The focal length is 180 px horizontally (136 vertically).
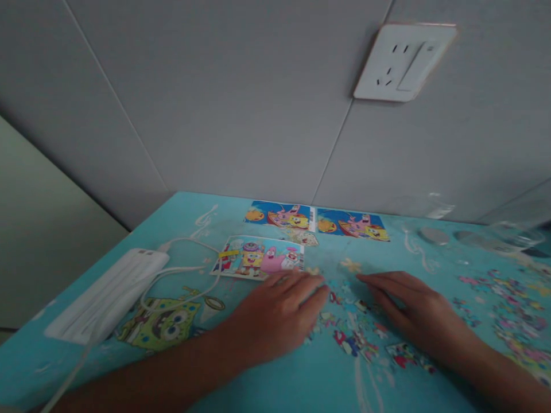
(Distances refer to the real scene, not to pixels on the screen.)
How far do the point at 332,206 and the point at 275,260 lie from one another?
244 mm

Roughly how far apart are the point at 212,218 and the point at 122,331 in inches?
10.34

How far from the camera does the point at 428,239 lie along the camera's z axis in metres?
0.402

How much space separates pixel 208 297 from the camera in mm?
264

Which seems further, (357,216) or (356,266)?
(357,216)

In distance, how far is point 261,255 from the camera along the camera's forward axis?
31.7cm

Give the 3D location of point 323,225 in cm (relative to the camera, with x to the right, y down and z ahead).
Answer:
(10.9, 5.7, 41.3)

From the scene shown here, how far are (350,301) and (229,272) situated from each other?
0.197 meters

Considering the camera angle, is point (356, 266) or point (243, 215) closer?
point (356, 266)

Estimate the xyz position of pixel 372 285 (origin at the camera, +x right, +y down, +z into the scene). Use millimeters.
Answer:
(138, 150, 258)

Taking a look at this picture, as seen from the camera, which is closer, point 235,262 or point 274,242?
point 235,262

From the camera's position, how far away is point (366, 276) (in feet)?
0.881

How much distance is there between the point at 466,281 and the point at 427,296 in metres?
0.204

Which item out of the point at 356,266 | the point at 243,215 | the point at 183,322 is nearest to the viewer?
the point at 183,322

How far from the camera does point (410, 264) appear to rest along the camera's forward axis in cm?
34.6

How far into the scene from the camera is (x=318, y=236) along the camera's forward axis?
1.259 feet

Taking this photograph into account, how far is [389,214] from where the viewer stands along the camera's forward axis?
1.501 ft

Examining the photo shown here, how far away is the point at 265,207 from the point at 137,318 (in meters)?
0.336

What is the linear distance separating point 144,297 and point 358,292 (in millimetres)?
328

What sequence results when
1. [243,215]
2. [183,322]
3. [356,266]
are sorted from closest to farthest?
[183,322] < [356,266] < [243,215]

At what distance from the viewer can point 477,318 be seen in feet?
0.902

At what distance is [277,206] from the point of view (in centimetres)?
45.4

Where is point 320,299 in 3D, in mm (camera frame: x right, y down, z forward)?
(55, 153, 222)
